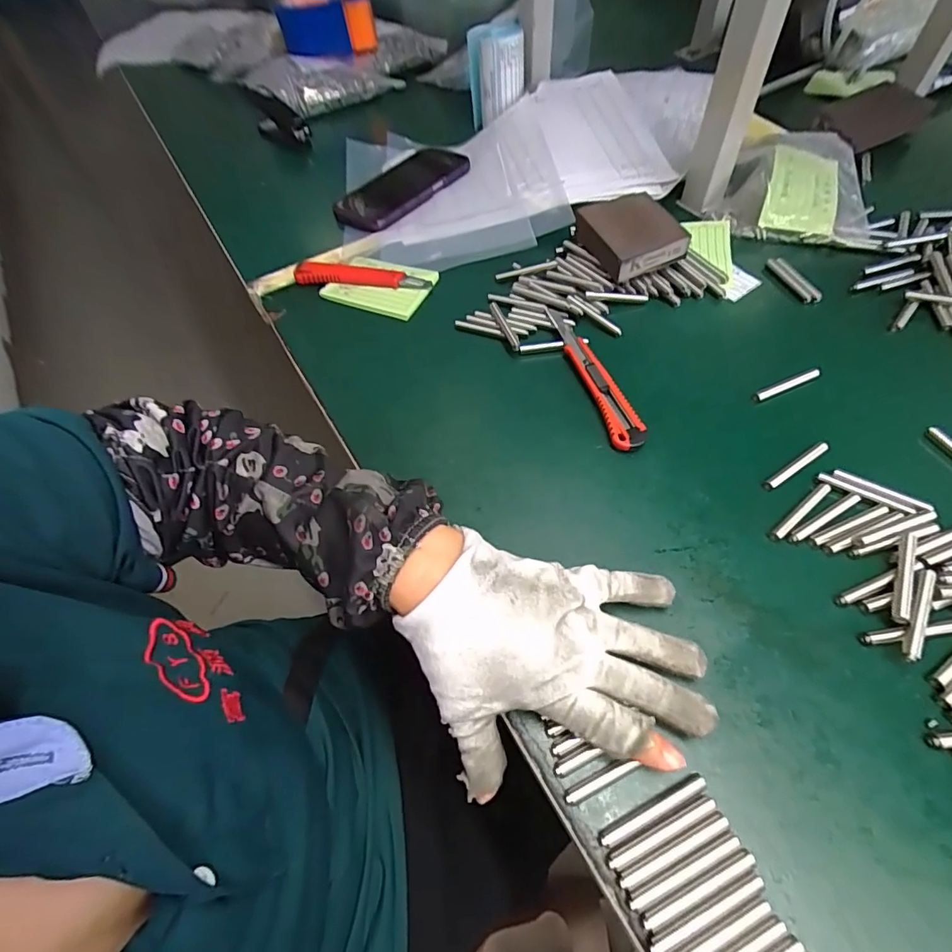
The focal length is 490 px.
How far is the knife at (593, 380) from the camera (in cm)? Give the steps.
Opposite edges: (554, 312), (626, 452)
Physical size parallel to the image plane ~ 12.5 cm
Size in pixels = sqrt((626 - 554)**2 + (452 - 312)**2) = 157 px
Depth = focal length * physical size / size in pixels = 490 * 12.5 / 157 = 39.0 cm
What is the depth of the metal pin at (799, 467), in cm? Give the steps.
Opposite edges: (765, 487), (827, 443)
Physical size parallel to the image plane ~ 5.2 cm
Size in pixels = sqrt((827 - 765)**2 + (487 - 443)**2) = 76 px
Depth = focal length * physical size / size in pixels = 490 * 5.2 / 76 = 33.5 cm
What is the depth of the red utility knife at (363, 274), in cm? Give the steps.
Opposite edges: (294, 278), (432, 282)
Physical size parallel to the image plane ~ 13.2 cm
Size in pixels = sqrt((432 - 294)**2 + (282 - 278)**2) = 138 px
Depth = focal length * physical size / size in pixels = 490 * 13.2 / 138 = 46.9 cm
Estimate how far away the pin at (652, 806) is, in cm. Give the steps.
Opposite edges: (599, 843), (704, 780)
Physical size parallel to the image plane ~ 5.9 cm
Size in pixels = sqrt((704 - 599)**2 + (843 - 780)**2) = 122 px
Depth = focal length * physical size / size in pixels = 490 * 5.9 / 122 = 23.7 cm
